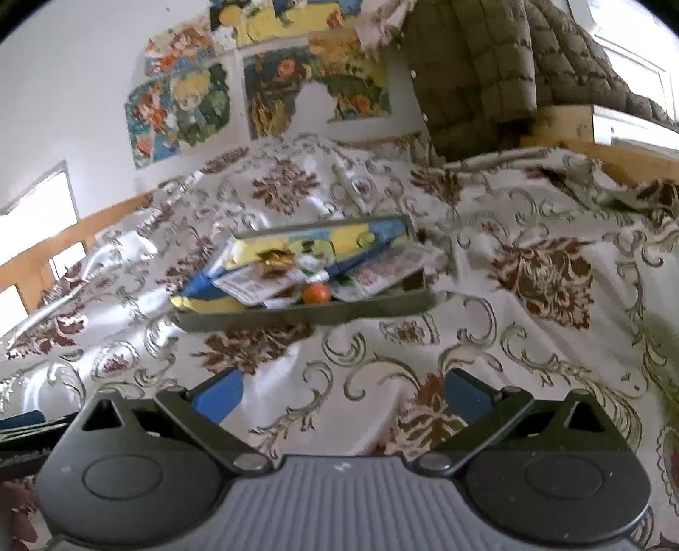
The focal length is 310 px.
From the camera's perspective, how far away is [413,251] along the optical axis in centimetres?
43.4

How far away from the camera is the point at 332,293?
0.394 meters

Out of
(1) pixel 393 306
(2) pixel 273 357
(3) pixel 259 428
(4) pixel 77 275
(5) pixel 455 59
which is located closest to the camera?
(3) pixel 259 428

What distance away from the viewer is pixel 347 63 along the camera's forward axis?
935 millimetres

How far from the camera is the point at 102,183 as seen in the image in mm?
1105

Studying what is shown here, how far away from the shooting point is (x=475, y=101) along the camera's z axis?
2.030 ft

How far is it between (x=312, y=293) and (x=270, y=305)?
0.059 metres

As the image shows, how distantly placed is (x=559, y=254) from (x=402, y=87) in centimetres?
98.9

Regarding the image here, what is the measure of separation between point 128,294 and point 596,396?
26.74 inches

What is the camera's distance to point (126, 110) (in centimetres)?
95.9

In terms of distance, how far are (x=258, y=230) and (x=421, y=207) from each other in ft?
1.103

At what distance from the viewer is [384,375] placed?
0.922ft

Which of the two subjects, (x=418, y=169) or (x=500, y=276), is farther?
(x=418, y=169)

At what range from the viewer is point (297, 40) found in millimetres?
884

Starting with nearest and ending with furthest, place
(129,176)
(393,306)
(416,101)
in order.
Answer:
(393,306) < (416,101) < (129,176)

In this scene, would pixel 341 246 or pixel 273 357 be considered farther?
pixel 341 246

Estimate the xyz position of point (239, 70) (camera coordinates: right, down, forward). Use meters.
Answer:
(-0.399, -0.854, 0.933)

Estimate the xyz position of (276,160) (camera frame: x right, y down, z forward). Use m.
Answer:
(-0.172, -0.345, 0.752)

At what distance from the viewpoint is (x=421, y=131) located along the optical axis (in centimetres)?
94.9

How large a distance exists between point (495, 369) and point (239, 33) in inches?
52.86

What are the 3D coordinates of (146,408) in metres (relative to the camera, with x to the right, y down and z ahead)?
(-0.055, 0.032, 0.070)

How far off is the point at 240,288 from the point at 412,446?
0.299m

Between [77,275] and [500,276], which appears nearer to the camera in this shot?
[500,276]
